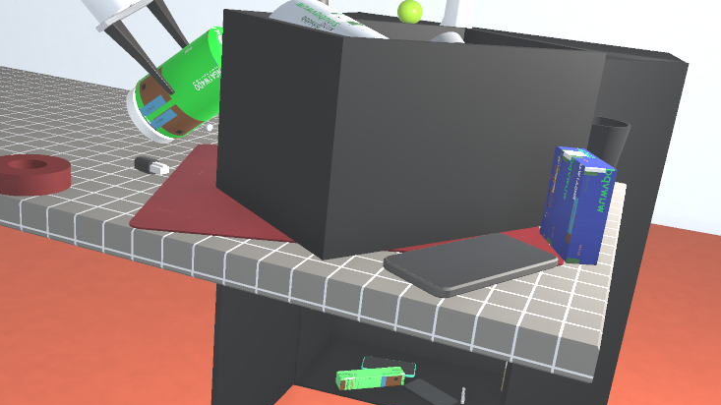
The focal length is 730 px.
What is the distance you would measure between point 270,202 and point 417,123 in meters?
0.146

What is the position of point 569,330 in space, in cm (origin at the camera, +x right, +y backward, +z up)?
(14.4, -49.3, -8.8)

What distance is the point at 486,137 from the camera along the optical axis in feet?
2.059

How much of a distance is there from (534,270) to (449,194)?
0.324 ft

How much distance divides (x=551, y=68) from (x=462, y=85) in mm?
106

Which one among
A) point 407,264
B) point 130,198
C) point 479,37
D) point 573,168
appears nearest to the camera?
point 407,264

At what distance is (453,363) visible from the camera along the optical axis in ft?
7.305

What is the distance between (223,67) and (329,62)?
18.1 centimetres

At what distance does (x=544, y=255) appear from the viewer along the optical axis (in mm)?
605

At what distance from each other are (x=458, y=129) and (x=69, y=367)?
174.7cm

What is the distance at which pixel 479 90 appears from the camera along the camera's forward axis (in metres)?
0.606

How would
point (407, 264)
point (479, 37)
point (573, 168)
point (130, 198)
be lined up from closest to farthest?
point (407, 264) < point (573, 168) < point (130, 198) < point (479, 37)

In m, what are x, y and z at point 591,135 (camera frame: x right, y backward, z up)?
(0.277, -0.863, 0.081)

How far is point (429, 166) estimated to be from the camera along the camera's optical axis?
600 mm

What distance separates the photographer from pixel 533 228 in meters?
0.699

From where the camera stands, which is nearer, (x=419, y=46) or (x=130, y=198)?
(x=419, y=46)

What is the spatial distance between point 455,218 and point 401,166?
8.6 cm

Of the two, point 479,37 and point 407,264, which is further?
point 479,37

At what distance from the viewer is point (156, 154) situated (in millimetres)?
819

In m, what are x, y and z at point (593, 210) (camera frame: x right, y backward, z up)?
(0.195, -0.601, -0.007)

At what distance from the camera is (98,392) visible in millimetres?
1919

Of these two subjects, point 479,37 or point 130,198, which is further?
point 479,37

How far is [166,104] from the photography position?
30.83 inches
